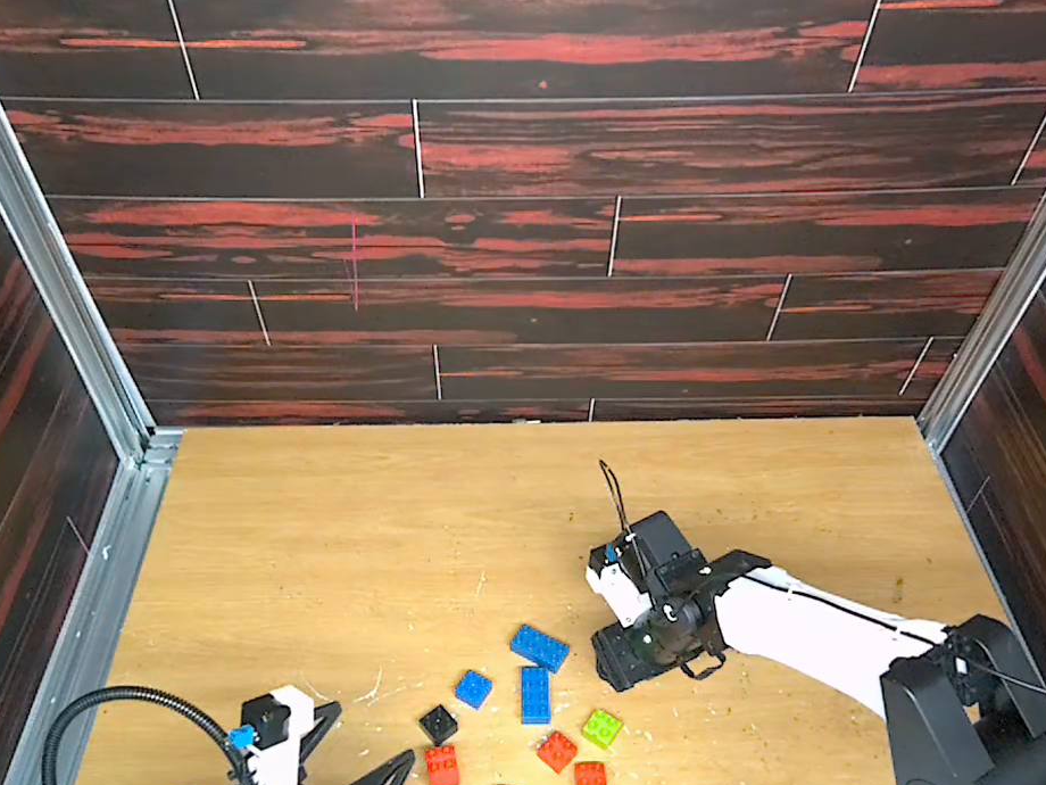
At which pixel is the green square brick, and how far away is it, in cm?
(600, 727), 92.4 cm
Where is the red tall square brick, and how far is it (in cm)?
(445, 763), 87.9 cm
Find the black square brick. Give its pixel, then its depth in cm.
(438, 722), 92.4 cm
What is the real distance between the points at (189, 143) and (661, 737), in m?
0.836
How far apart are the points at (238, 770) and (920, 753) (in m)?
0.472
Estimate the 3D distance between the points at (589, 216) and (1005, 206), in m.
0.494
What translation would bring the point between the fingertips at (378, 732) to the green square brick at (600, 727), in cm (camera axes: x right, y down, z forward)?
22.1, 4.2, 18.3
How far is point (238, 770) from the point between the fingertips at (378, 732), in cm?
14.2
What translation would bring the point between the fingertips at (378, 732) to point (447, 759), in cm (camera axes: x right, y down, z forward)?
5.4, 6.5, 14.3
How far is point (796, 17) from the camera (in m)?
0.812
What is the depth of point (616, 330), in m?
1.114
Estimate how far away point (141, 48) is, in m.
0.830
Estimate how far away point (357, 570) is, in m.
1.083
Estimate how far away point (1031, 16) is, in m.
0.815
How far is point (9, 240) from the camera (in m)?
0.964
